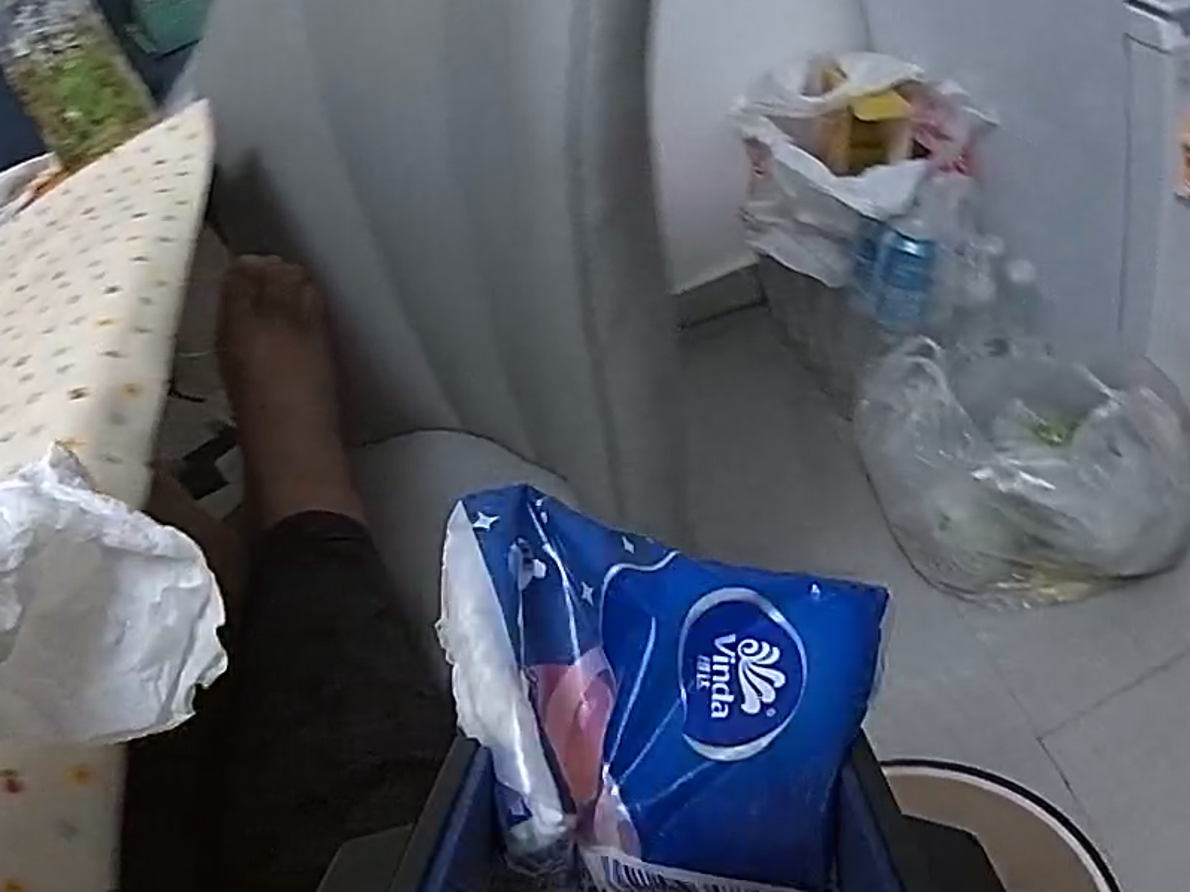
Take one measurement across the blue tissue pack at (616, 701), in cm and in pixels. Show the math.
Real span ≈ 5.5 cm
Opposite edges: (446, 668), (850, 747)
Apparent span = sqrt((850 - 446)^2 + (747 - 668)^2) = 412 px
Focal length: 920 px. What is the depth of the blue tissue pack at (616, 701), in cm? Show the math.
Depth = focal length * real span / apparent span = 920 * 5.5 / 412 = 12.3 cm
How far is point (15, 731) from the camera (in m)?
0.16
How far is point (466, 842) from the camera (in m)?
0.10
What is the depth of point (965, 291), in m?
0.94
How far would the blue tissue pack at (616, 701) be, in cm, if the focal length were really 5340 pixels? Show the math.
Depth = focal length * real span / apparent span = 5340 * 5.5 / 412 = 71.3 cm
